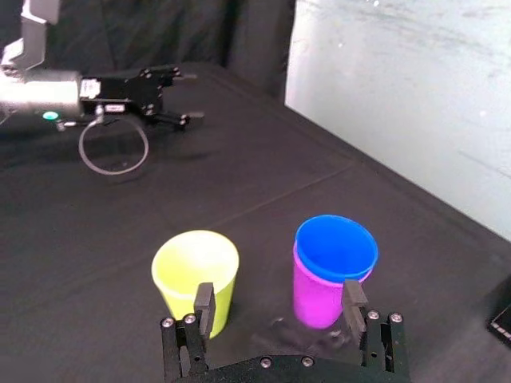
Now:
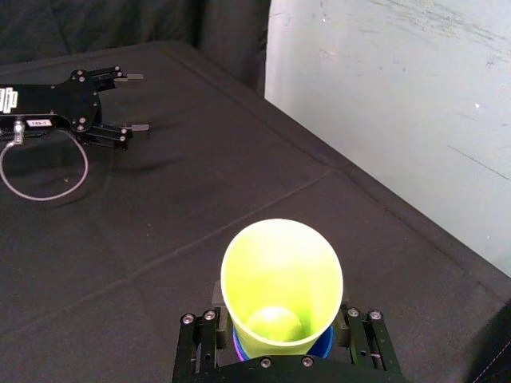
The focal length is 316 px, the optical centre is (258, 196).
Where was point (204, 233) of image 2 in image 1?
[246, 207]
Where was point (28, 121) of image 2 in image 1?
[106, 106]
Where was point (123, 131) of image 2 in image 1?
[183, 116]
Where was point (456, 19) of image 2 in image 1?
[459, 39]
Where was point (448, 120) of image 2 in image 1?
[456, 127]
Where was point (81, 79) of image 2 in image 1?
[148, 75]
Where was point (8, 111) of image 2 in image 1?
[92, 97]
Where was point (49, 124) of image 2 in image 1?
[122, 109]
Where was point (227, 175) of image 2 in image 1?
[262, 164]
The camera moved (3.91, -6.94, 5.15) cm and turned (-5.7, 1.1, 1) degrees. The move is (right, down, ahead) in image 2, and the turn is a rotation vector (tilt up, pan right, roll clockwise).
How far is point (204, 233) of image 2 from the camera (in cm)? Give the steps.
In image 1: (246, 207)
Lens distortion: small
Corrected for the turn = (246, 207) rotated by (5.7, -1.1, -1) degrees = (240, 176)
Shift in y = 176 - 233 = -57 px
Pixels from centre = 176 - 196 = -20 px
Depth = (focal length · move down - pixels from centre · move ahead) / shift = (316 · (-6.94) - (-20) · 5.15) / (-57) = (-2193.04 - (-103)) / (-57) = -2090.04 / (-57) = 36.7 cm
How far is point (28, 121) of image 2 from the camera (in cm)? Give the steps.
In image 1: (106, 106)
Lens distortion: small
Corrected for the turn = (106, 106) rotated by (5.7, -1.1, -1) degrees = (91, 73)
Shift in x = 91 - 28 = 63 px
Pixels from centre = 91 - 258 = -167 px
Depth = (focal length · move right - pixels from centre · move ahead) / shift = (316 · 3.91 - (-167) · 5.15) / 63 = (1235.56 - (-860.05)) / 63 = 2095.61 / 63 = 33.3 cm
